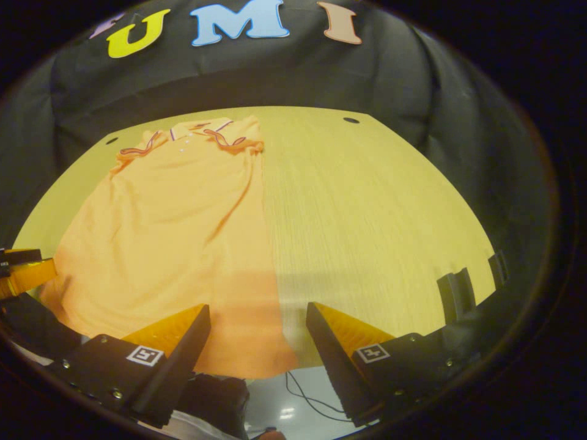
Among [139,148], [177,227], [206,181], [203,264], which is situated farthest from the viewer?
[139,148]

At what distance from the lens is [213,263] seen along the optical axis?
7.23 inches

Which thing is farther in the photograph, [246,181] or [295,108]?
[295,108]

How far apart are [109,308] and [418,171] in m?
0.61

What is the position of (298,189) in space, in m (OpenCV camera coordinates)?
(0.008, -0.051, 0.281)

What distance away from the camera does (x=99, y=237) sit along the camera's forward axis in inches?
6.60

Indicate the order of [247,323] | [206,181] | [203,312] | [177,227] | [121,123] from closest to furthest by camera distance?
1. [203,312]
2. [247,323]
3. [177,227]
4. [206,181]
5. [121,123]

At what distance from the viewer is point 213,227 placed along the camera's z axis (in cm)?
21.3

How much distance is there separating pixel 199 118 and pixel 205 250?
1.873ft

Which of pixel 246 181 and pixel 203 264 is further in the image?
pixel 246 181

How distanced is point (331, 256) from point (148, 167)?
0.37 metres

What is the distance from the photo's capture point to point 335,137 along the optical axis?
1.416 ft

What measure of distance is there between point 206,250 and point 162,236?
64mm

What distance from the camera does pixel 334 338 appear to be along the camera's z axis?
0.09 meters

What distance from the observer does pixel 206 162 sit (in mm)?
309

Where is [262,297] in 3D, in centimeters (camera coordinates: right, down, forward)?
(-2.7, 8.3, 16.8)

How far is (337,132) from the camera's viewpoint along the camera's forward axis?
45.6cm

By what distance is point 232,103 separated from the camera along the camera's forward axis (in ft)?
1.91

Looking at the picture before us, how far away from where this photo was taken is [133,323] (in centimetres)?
11.7

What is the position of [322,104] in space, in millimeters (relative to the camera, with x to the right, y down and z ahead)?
(137, -502, 629)

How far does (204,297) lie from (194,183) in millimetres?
200

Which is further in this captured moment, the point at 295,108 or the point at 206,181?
the point at 295,108

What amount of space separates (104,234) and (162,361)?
0.24 m
